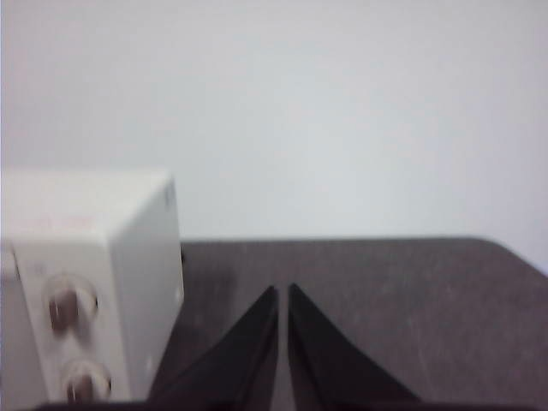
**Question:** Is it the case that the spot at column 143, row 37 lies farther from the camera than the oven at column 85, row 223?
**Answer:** Yes.

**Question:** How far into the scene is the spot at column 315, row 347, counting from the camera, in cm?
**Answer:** Approx. 8.2 centimeters.

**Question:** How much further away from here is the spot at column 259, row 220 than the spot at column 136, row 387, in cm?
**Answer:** Approx. 45.9 centimeters.

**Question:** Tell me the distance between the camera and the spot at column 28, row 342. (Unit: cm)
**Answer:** Approx. 28.7 centimeters.

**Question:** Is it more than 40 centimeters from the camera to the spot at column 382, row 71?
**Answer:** Yes.

